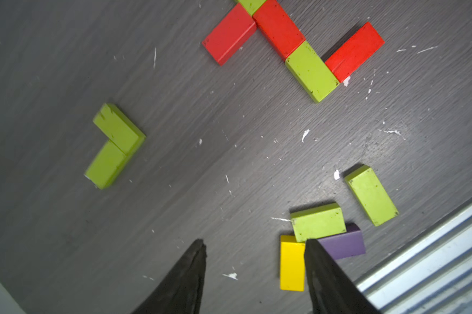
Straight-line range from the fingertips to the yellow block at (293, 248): 15.1 cm.
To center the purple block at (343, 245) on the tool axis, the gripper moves 10.8 cm right and 10.5 cm down.
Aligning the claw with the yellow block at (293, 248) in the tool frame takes 5.0 cm right and 11.5 cm down.
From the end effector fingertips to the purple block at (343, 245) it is 17.2 cm.
